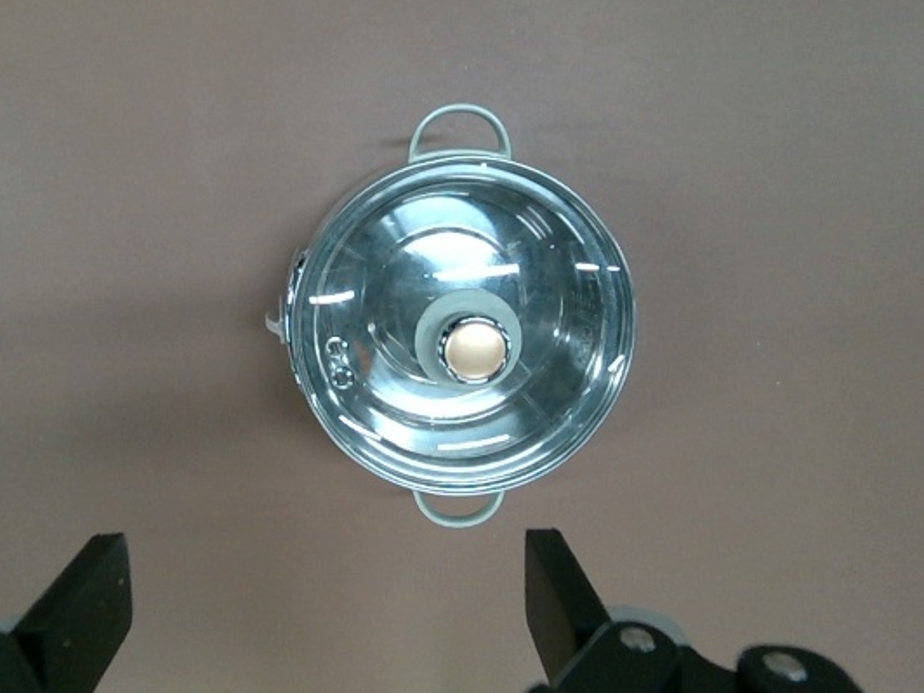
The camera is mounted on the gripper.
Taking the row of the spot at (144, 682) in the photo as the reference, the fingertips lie above it.
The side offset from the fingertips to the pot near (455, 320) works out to 6.5 cm right.
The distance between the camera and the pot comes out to 41.6 cm.
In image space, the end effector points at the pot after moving up.
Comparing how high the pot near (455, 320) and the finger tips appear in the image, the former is higher.
